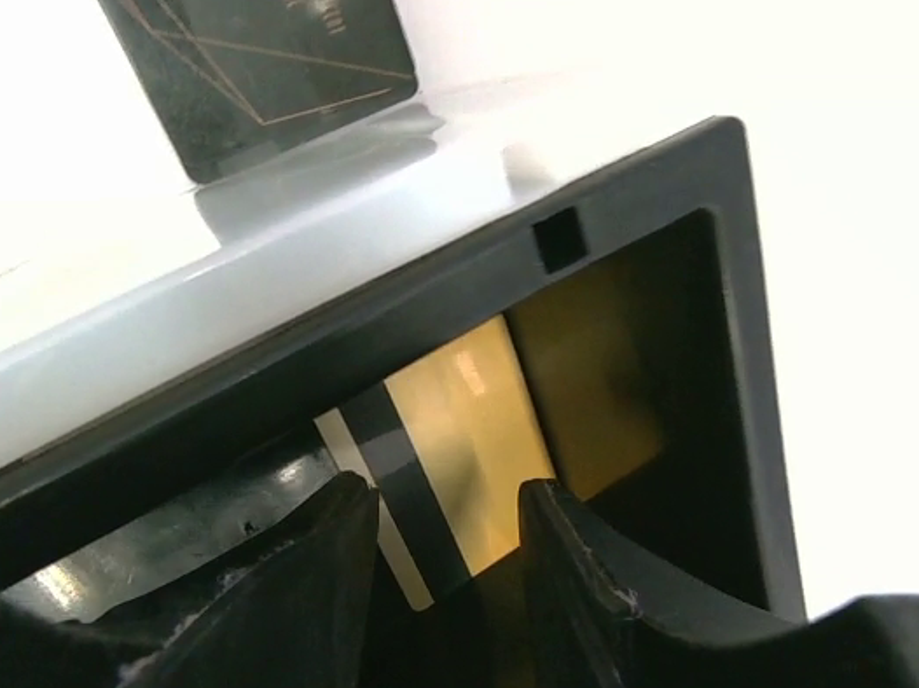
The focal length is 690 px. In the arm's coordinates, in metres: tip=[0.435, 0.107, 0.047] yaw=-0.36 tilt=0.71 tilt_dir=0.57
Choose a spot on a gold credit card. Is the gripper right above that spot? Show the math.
Gold credit card: at (455, 433)
Spot straight below the gripper: (405, 450)
Offset right in the image ≈ 0.013 m
Offset up in the image ≈ 0.002 m
Image right, in the arm's axes = (cos(yaw), sin(yaw)) = (cos(-0.36), sin(-0.36)) = (0.936, -0.352)
Image up, in the arm's axes = (-sin(yaw), cos(yaw)) = (0.352, 0.936)
Move = offset right * image right + offset up * image up = 0.013 * (0.936, -0.352) + 0.002 * (0.352, 0.936) = (0.013, -0.003) m
Target = tip + move = (0.435, 0.107) + (0.013, -0.003) = (0.448, 0.104) m
Length of the move = sqrt(0.013^2 + (-0.003)^2) = 0.013 m
Lined up (within 0.02 m)? 0.013 < 0.02, so yes
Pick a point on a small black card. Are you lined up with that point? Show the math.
Small black card: at (254, 58)
Spot straight below the gripper: (405, 450)
Offset right in the image ≈ -0.029 m
Offset up in the image ≈ 0.085 m
Image right, in the arm's axes = (cos(yaw), sin(yaw)) = (cos(-0.36), sin(-0.36)) = (0.936, -0.352)
Image up, in the arm's axes = (-sin(yaw), cos(yaw)) = (0.352, 0.936)
Move = offset right * image right + offset up * image up = -0.029 * (0.936, -0.352) + 0.085 * (0.352, 0.936) = (0.003, 0.090) m
Target = tip + move = (0.435, 0.107) + (0.003, 0.090) = (0.438, 0.197) m
Length of the move = sqrt(0.003^2 + 0.090^2) = 0.090 m
Lined up (within 0.02 m)? 0.090 >= 0.02, so no
